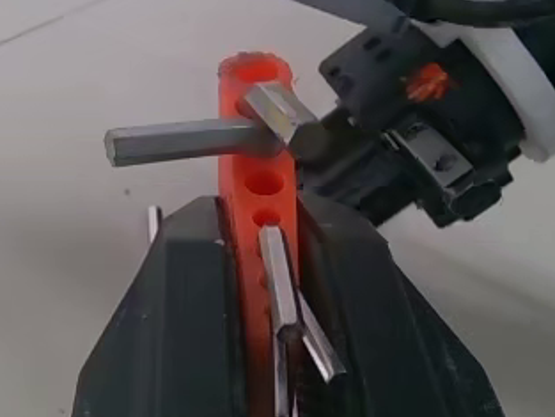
[INFO] closest between the spot at 288,228 and the spot at 547,309: The spot at 288,228
[INFO] the spot at 431,70 ↔ the orange holder seen at 254,176 distance: 0.124 m
[INFO] 3D dist the spot at 194,334 to the spot at 547,309: 0.241 m
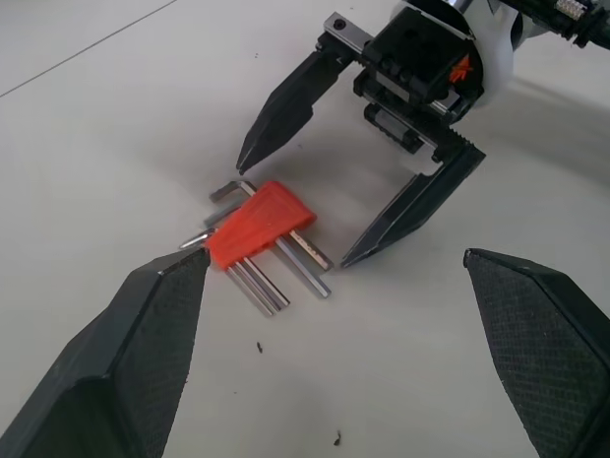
[INFO] closest between the orange hex key holder seen at 259,224 and the spot at 575,117: The orange hex key holder seen at 259,224
[INFO] the spot at 542,89 ↔ the orange hex key holder seen at 259,224 distance: 0.212 m
[INFO] 3D dist the spot at 426,88 to the spot at 575,117: 0.148 m
